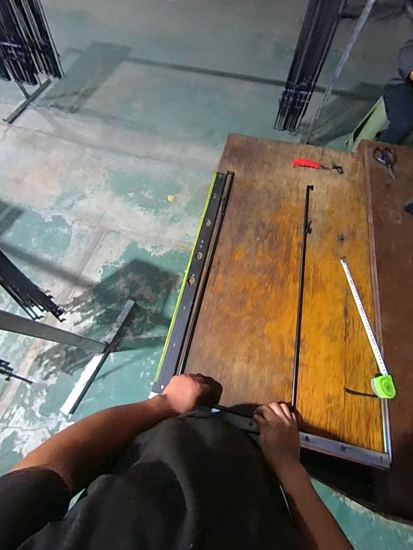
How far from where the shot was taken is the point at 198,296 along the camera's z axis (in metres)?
0.755

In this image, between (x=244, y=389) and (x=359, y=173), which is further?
(x=359, y=173)

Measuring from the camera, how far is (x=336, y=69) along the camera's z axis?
160.2cm

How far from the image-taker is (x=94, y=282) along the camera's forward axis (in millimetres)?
1567

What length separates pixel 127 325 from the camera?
1.442 meters

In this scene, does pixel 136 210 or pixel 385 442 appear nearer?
pixel 385 442

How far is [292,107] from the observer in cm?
165.9

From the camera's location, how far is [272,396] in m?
0.634

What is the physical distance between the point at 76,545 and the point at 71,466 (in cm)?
15.7

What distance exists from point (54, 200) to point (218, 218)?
1.713 metres

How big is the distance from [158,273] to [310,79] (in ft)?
5.610

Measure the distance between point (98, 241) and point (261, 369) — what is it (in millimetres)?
1540

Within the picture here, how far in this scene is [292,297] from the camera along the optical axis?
0.752m

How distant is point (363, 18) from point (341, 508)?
9.048ft

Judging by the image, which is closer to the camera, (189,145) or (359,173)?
(359,173)

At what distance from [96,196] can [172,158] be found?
0.776 meters

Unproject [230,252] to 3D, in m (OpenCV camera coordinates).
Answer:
(0.089, -0.085, 0.824)

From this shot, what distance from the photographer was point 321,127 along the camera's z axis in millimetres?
2193

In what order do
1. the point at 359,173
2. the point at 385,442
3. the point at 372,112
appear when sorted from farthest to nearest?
1. the point at 372,112
2. the point at 359,173
3. the point at 385,442

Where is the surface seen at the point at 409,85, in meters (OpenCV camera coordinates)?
(1.435, -1.338, 1.563)

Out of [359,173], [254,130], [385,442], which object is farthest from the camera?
[254,130]

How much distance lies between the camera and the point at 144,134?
2152mm

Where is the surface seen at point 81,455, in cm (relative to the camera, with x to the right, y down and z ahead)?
(-18.1, 26.1, 32.0)
